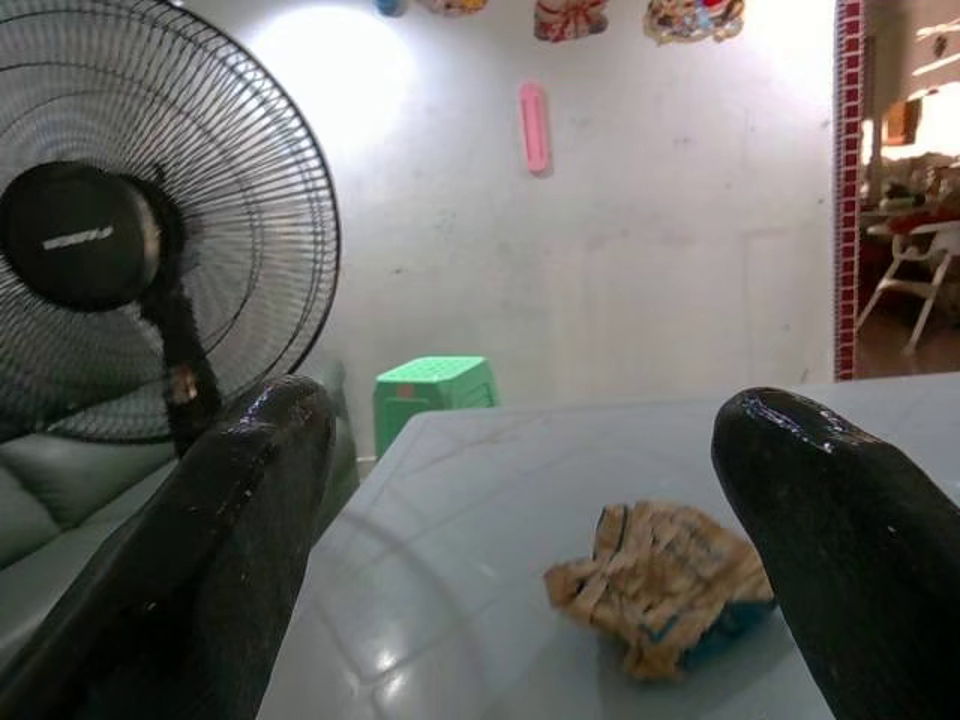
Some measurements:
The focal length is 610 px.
- Jaw opening for the wrapper? Tell me briefly.
- Approximately 0.099 m.
